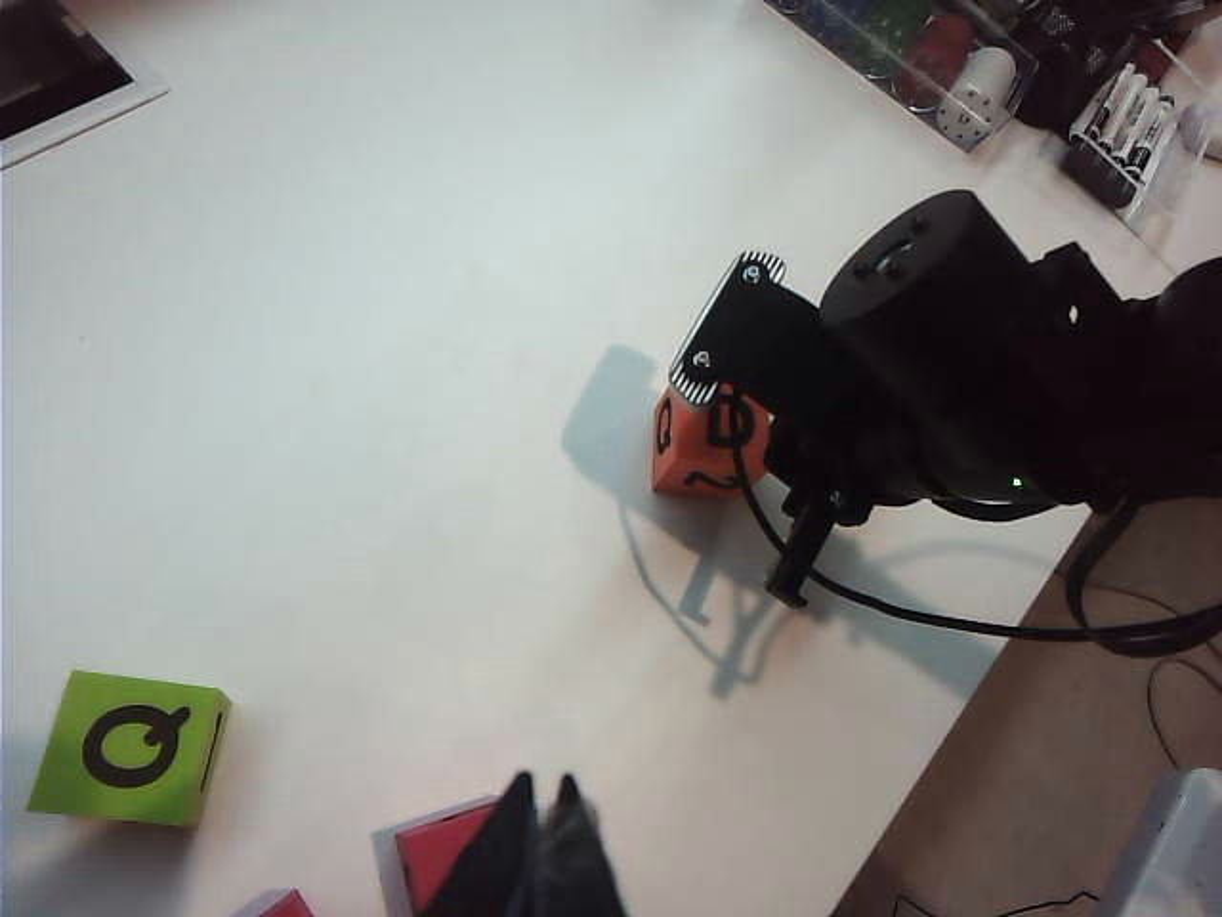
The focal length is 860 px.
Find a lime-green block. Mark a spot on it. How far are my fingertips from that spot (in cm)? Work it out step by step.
Where the fingertips would meet: pixel (542, 808), depth ≈ 9.5 cm
Lime-green block: pixel (130, 747), depth ≈ 32.0 cm
Forward = object depth - fingertip depth = 32.0 - 9.5 = 22.5 cm
Right of the fingertips ≈ -17.3 cm
Down from the fingertips ≈ 6.8 cm
Total distance = sqrt(forward^2 + right^2 + down^2) = sqrt(22.5^2 + (-17.3)^2 + 6.8^2) = 29.2 cm
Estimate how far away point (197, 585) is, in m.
0.392
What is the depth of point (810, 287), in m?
0.566
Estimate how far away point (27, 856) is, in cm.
33.8
